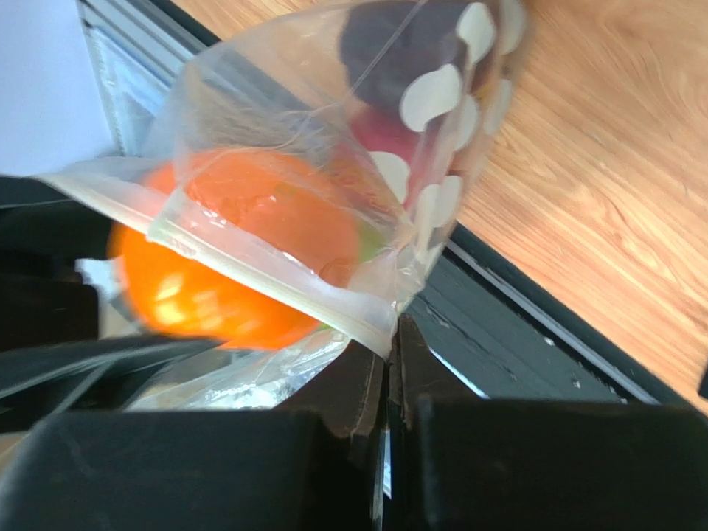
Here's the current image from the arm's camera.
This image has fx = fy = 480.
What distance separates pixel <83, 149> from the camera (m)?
Approximately 0.694 metres

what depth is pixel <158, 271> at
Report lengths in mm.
Approximately 153 millimetres

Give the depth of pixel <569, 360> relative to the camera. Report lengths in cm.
Approximately 36.6 centimetres

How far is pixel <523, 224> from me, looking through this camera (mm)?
Approximately 324 millimetres

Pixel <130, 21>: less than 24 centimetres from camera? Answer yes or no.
No

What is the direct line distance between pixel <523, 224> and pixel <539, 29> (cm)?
Approximately 12.7 centimetres

